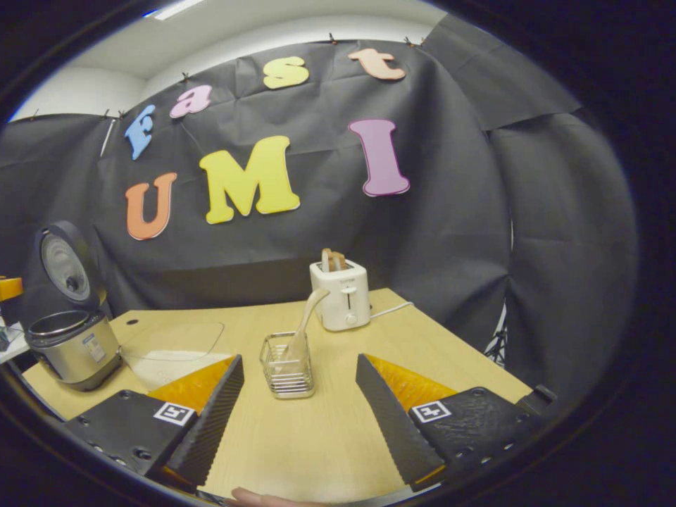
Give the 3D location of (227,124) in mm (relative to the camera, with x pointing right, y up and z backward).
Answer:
(-400, 604, -714)

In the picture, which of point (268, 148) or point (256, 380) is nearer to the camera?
point (256, 380)

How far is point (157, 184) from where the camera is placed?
723 millimetres

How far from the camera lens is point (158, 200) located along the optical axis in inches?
28.56

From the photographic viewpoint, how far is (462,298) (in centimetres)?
72.9

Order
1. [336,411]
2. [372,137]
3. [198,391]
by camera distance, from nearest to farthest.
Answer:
[198,391] < [336,411] < [372,137]

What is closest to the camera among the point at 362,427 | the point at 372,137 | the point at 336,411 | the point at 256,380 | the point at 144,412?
the point at 144,412

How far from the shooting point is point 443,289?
2.522 ft

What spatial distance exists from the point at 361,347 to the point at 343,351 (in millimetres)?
42

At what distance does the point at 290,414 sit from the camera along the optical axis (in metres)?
0.256

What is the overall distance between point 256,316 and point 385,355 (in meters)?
0.444

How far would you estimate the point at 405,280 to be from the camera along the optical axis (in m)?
0.822

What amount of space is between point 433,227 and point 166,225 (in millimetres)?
1003

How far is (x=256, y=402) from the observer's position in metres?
0.279

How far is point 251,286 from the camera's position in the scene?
77.6 centimetres

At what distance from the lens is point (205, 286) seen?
763mm

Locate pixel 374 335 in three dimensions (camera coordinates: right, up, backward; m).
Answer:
(0.094, -0.214, -0.514)

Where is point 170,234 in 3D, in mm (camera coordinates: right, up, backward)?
(-644, 105, -732)

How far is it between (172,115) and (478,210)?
4.444 feet

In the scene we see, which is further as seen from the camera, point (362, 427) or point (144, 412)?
point (362, 427)

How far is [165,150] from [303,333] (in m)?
1.034

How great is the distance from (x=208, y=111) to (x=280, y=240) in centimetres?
73.6

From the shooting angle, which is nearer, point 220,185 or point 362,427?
point 362,427
